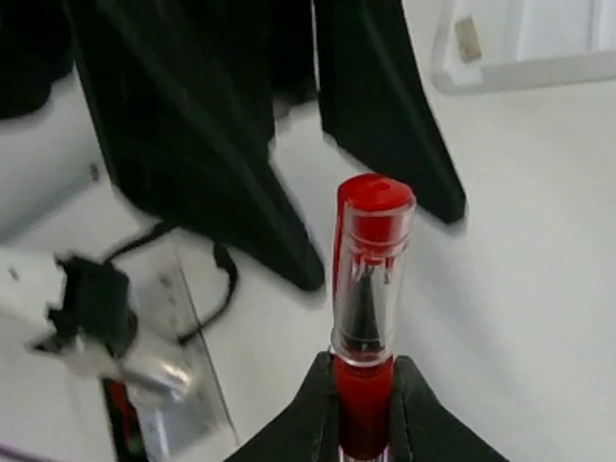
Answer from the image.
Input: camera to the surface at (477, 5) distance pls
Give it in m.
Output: 0.680 meters
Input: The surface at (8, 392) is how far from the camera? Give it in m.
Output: 0.730 meters
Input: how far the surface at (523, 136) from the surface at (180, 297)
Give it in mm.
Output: 390 millimeters
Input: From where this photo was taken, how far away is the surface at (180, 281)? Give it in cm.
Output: 68.5 centimeters
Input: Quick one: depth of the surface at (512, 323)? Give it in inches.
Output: 19.3 inches
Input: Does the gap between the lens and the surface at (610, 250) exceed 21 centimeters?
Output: yes
